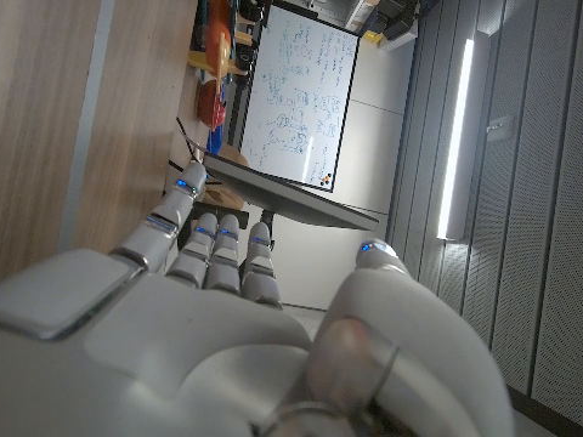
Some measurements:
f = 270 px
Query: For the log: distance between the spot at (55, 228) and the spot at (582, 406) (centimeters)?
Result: 168.7cm.
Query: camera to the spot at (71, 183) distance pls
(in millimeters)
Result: 194mm.
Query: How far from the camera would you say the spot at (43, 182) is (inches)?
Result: 6.5in.
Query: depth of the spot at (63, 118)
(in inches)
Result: 6.9in.
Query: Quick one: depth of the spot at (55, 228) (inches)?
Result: 7.2in.
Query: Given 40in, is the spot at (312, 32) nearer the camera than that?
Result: No.
